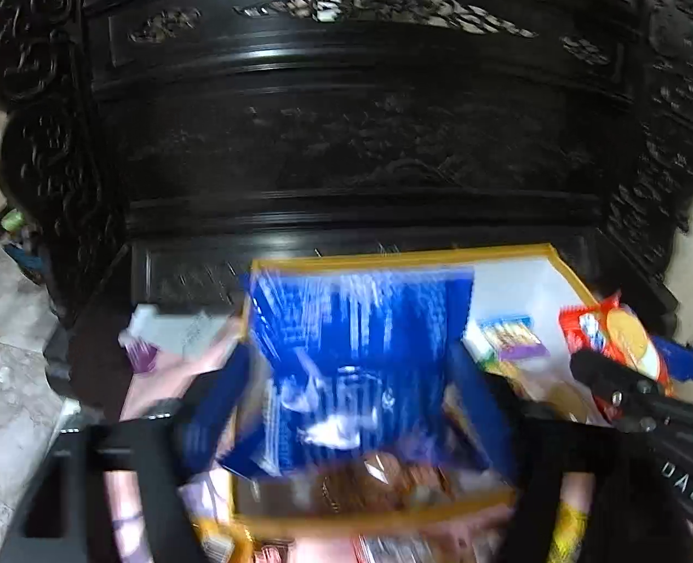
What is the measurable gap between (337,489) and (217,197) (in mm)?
299

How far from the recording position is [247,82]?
25.4cm

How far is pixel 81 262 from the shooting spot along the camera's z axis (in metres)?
0.252

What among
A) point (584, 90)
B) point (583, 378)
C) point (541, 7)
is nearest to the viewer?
point (583, 378)

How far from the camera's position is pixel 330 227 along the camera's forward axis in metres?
0.359

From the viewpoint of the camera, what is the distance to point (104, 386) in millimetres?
267

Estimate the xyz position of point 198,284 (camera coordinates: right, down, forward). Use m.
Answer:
(-0.166, 0.006, 0.352)

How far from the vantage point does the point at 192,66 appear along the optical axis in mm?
234

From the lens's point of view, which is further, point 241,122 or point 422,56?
point 241,122

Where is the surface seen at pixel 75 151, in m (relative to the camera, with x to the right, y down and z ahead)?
(-0.260, -0.116, 0.224)

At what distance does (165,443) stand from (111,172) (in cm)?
33.8

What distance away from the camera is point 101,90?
0.743 ft

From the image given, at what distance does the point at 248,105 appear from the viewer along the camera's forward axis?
26.8 cm

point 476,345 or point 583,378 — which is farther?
point 476,345

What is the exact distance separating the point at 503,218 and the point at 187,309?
16.54 inches

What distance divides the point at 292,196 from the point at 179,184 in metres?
0.123

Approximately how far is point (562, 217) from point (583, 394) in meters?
0.244

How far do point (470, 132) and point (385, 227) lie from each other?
0.138 metres

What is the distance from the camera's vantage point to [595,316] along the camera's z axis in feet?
0.437

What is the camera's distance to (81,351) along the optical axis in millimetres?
237

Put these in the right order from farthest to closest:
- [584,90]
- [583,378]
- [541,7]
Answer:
[584,90] > [541,7] > [583,378]

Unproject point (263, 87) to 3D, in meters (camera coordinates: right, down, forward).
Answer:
(-0.075, -0.172, 0.259)

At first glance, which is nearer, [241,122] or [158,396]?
[241,122]
